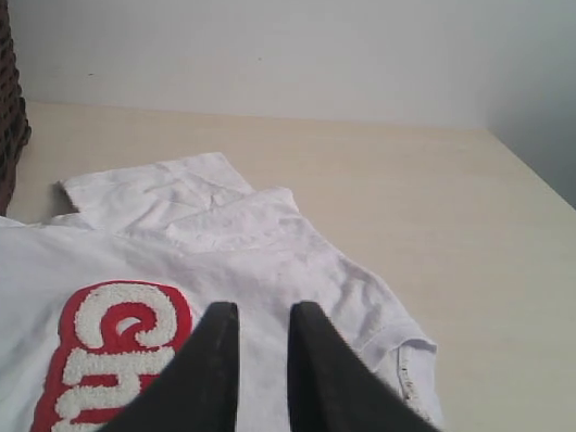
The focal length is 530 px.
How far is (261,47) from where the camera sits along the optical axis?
0.61 m

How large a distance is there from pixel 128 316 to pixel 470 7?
0.49 m

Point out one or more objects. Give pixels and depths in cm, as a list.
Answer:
- table (460, 233): 49.4 cm

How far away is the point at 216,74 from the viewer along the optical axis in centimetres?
62.2

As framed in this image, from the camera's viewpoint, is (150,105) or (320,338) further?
(150,105)

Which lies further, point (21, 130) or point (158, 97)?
point (158, 97)

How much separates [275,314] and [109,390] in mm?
120

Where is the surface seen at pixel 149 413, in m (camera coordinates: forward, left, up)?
(0.074, 0.019, -0.027)

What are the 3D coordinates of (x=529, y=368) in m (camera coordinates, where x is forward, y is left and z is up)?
(0.368, -0.158, -0.100)

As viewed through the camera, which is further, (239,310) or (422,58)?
(422,58)

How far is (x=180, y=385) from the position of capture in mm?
82

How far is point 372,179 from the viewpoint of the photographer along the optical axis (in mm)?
561

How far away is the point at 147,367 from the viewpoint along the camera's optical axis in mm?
314

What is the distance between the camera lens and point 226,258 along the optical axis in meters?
0.41

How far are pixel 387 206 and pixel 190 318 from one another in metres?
0.24

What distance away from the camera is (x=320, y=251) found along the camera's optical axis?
1.441ft

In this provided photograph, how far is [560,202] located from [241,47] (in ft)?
1.24

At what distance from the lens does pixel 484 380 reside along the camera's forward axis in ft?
1.16
